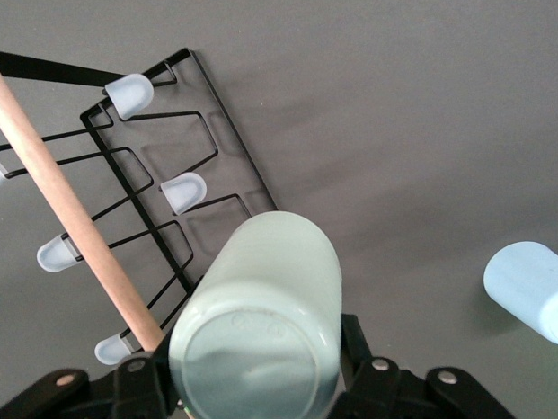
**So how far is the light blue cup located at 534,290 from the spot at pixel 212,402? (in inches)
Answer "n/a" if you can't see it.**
~12.0 inches

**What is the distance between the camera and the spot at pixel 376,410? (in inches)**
~3.3 inches

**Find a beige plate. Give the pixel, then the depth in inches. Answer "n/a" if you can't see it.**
n/a

